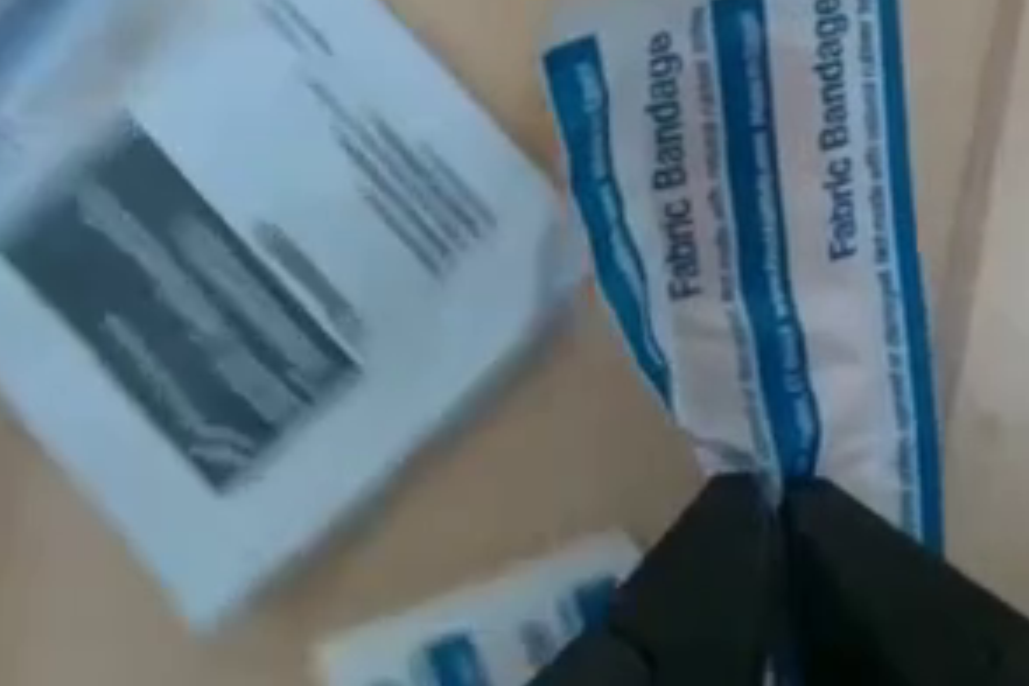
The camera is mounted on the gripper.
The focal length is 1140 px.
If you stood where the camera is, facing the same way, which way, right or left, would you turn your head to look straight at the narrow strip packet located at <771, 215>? right
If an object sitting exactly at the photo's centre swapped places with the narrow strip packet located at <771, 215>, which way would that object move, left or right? right
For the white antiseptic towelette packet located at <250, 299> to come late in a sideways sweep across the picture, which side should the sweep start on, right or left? right
